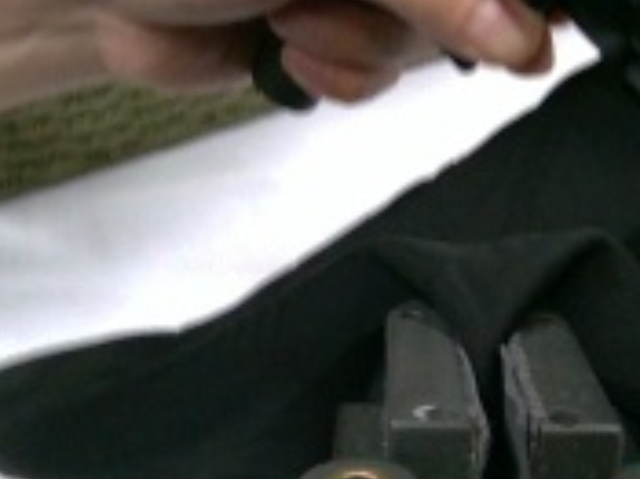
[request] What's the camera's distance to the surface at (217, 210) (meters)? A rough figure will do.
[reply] 0.34
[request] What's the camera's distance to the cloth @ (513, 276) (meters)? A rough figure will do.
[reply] 0.09
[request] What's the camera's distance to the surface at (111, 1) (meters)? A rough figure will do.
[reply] 0.21
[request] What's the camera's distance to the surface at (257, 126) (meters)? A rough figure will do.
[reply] 0.39
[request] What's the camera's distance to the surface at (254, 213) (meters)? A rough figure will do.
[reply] 0.34
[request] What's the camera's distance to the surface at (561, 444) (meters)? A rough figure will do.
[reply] 0.07
